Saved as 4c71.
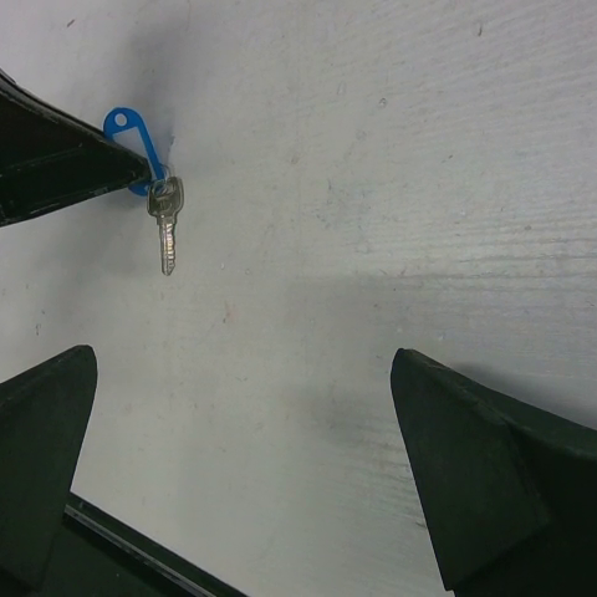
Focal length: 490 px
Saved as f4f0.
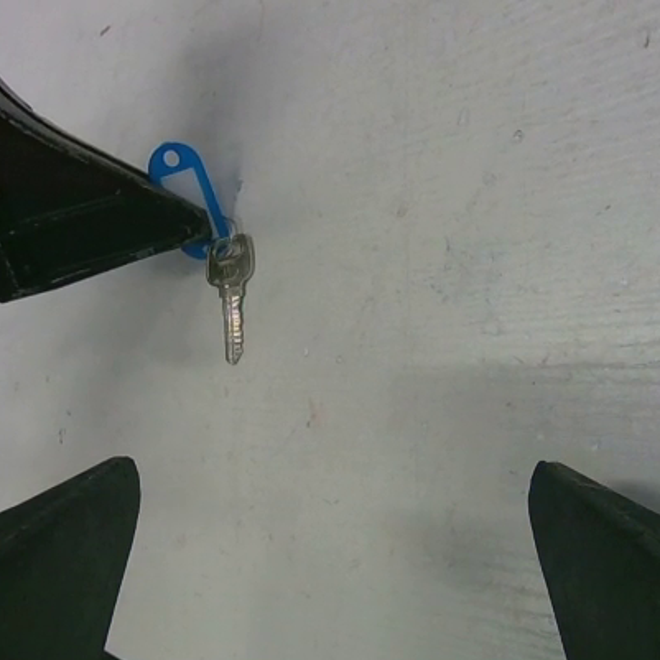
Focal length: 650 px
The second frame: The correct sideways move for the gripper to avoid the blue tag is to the right.
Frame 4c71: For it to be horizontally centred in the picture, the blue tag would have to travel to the right.
